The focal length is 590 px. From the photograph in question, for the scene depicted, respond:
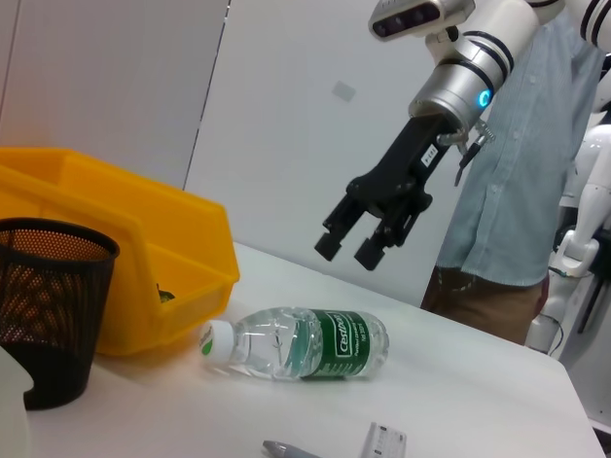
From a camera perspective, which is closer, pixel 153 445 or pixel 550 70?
pixel 153 445

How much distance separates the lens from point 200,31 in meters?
0.814

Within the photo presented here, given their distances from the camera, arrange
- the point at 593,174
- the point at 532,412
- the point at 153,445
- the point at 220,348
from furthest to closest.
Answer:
the point at 593,174
the point at 532,412
the point at 220,348
the point at 153,445

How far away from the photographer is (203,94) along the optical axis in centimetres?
88.4

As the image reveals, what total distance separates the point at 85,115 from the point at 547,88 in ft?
2.285

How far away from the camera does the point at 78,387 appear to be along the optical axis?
40.4 centimetres

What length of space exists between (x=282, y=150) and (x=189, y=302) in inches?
17.77

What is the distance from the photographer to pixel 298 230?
2.974 ft

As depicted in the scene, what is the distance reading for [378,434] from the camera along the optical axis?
47.9 centimetres

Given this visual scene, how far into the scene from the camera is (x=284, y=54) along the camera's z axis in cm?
86.5

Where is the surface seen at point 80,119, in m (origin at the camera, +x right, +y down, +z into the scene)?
(-0.236, -0.115, 0.624)

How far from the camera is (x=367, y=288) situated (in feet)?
2.957

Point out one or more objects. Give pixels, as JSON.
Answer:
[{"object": "water bottle", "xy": [299, 343]}]

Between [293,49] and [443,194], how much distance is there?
0.303 m

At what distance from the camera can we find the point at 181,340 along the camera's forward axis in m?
0.540

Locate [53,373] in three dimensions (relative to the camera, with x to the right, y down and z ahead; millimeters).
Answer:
(-163, 94, 384)

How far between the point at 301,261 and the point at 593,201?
1276mm

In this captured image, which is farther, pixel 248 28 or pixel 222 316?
pixel 248 28
